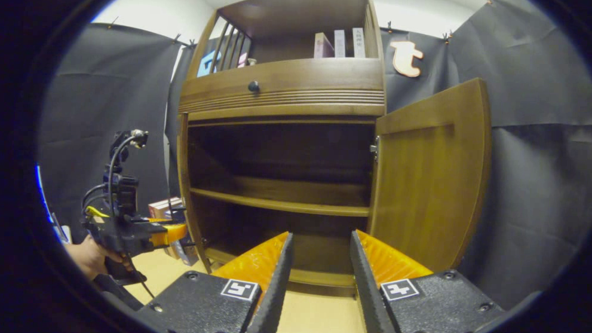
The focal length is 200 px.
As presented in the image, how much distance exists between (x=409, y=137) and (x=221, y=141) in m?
0.619

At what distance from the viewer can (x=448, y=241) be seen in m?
0.101

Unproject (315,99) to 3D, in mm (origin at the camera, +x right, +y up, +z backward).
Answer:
(34, 146, -346)

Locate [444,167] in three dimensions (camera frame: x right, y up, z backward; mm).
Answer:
(119, -2, -121)

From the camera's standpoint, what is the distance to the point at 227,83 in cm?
39.1

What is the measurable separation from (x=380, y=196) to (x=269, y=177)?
0.494 m

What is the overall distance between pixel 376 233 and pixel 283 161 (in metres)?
0.479

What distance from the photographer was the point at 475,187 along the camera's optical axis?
0.262 ft

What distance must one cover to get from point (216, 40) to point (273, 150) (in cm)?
87.2

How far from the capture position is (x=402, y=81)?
76.3 cm

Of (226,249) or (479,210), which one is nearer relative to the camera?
(479,210)

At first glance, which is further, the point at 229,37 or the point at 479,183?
the point at 229,37

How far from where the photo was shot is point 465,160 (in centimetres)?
9.1

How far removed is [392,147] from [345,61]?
0.738 feet

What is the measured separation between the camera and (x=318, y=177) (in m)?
0.704

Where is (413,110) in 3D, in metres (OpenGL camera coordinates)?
(0.130, 0.070, -0.175)

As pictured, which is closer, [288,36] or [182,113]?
[182,113]

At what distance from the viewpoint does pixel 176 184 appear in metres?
0.935

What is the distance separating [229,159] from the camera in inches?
28.25

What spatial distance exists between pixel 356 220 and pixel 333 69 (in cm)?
62.2

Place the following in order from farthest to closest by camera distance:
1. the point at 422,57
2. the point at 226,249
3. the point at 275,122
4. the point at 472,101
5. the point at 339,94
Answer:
the point at 422,57 → the point at 226,249 → the point at 275,122 → the point at 339,94 → the point at 472,101

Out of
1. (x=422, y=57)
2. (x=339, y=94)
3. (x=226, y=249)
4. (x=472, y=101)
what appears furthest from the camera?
(x=422, y=57)

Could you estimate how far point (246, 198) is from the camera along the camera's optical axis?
0.485m
